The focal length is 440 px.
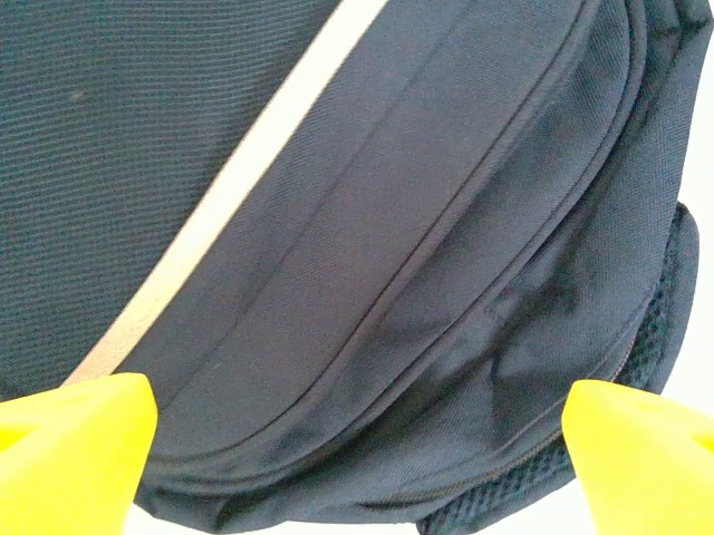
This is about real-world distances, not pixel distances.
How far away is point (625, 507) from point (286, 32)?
13.7 centimetres

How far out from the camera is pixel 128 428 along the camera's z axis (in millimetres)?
86

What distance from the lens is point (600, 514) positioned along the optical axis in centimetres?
8.2

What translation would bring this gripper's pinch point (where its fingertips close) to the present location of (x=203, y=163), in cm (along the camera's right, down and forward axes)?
(-4.4, -5.9, 2.9)

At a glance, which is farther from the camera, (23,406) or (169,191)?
(169,191)

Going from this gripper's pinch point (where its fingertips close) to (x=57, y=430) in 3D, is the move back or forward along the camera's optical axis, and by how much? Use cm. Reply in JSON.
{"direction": "back", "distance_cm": 2.7}

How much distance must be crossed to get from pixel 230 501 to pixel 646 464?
0.129 metres

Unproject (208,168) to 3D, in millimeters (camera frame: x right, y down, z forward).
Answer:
(-42, -28, 124)

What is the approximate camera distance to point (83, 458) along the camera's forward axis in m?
0.073

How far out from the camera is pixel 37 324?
0.126 metres

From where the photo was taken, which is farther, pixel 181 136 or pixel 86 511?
pixel 181 136

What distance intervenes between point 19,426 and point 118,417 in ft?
0.050

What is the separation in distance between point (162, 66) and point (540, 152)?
12.1 centimetres

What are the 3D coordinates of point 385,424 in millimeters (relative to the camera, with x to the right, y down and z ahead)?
(11, 56, 153)

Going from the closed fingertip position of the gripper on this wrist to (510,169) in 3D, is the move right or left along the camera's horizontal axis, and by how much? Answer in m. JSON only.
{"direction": "right", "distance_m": 0.051}

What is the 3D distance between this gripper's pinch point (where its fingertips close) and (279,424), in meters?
0.052

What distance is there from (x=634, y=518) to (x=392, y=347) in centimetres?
8.3

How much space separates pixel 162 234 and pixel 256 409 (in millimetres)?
60

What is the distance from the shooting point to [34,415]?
73 mm

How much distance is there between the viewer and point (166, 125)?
0.124 metres

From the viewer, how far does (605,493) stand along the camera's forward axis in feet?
0.265

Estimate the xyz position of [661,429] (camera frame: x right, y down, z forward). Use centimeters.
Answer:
(5.0, 2.7, 7.0)

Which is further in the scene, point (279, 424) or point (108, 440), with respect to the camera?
point (279, 424)

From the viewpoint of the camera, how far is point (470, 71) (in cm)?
12.9

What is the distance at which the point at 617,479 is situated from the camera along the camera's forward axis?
77 millimetres
